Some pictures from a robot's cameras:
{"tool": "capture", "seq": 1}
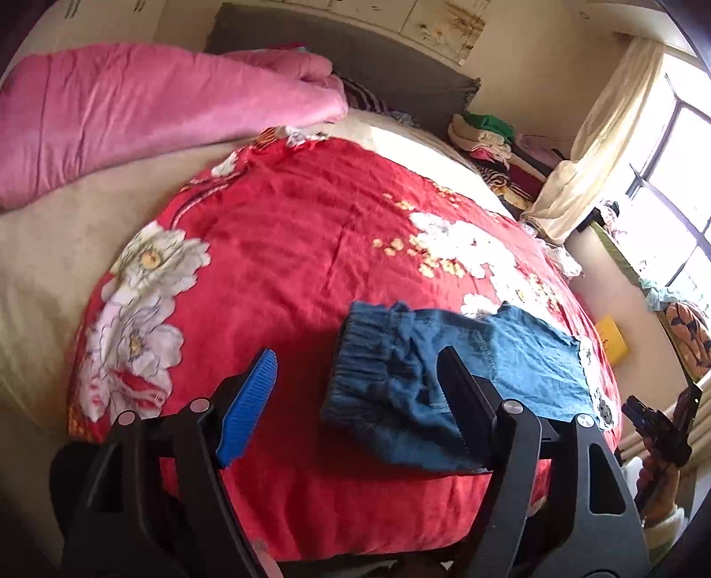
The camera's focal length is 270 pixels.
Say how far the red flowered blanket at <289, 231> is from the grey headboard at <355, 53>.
around 198.8 cm
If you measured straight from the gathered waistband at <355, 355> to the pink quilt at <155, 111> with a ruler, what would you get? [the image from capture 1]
around 48.4 cm
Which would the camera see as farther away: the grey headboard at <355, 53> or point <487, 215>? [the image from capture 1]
the grey headboard at <355, 53>
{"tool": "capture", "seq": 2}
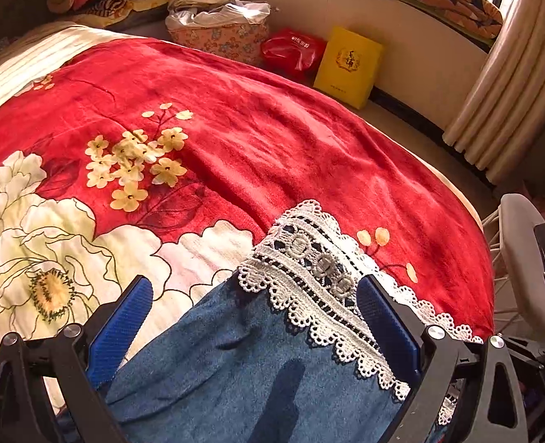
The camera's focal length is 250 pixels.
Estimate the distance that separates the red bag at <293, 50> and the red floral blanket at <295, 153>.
around 124.0 cm
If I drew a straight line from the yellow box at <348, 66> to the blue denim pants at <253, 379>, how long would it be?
around 127.6 cm
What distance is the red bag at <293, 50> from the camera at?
around 111.5 cm
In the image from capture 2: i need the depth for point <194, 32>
around 93.3 cm
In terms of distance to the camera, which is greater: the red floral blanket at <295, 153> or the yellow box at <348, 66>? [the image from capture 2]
the yellow box
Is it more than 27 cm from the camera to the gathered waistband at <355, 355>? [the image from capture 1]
no
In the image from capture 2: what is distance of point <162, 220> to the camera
around 16.5 cm
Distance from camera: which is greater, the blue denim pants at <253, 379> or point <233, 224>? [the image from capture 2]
point <233, 224>
